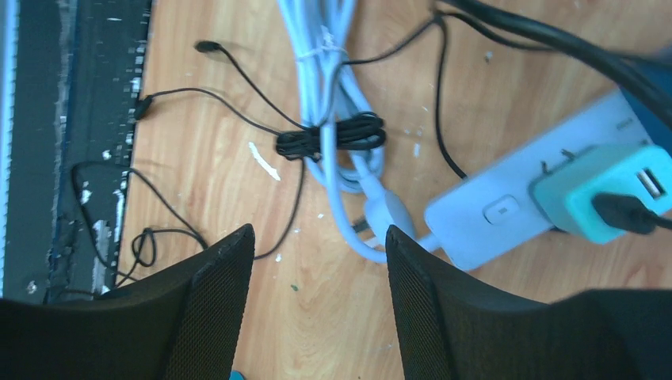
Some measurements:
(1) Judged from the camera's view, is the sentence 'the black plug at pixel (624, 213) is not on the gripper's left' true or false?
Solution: True
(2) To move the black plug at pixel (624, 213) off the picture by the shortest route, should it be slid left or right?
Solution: Right
